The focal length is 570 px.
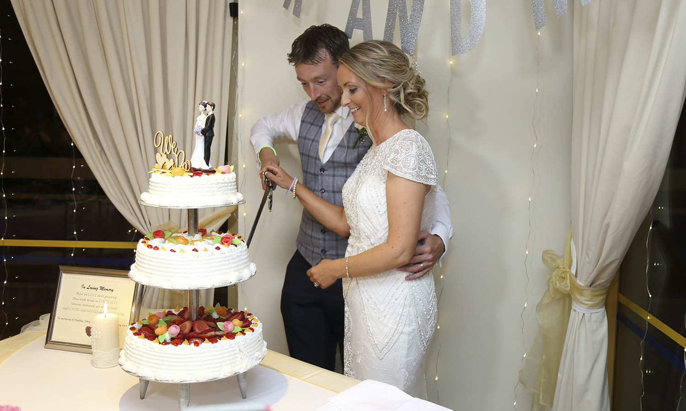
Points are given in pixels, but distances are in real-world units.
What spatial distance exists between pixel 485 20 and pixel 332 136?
0.83 m

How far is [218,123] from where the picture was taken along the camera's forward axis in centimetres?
293

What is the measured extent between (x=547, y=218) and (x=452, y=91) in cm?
71

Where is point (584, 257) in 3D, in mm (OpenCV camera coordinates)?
(936, 203, 2201)

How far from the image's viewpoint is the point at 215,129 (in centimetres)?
291

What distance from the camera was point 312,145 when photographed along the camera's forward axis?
243 cm

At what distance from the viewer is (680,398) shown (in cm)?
180

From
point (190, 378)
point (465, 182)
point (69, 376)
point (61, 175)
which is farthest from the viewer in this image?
point (61, 175)

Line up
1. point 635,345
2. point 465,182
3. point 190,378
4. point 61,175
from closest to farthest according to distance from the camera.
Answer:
1. point 190,378
2. point 635,345
3. point 465,182
4. point 61,175

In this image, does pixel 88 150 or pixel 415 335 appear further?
pixel 88 150

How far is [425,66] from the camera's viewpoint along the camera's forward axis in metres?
2.59

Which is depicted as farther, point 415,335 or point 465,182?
point 465,182

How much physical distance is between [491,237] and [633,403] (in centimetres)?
87

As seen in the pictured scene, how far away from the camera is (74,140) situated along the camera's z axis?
9.59 ft

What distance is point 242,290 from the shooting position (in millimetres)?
2967

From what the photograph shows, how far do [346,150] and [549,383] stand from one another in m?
1.33

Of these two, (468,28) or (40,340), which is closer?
(40,340)

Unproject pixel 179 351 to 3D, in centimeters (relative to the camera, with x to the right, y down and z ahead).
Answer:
(-40, 36, 138)

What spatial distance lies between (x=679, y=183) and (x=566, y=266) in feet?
2.00

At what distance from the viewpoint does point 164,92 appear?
115 inches

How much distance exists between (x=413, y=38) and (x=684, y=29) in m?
1.06

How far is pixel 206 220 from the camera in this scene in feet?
9.19

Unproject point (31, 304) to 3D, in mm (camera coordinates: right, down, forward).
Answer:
(-1798, 571, 3271)
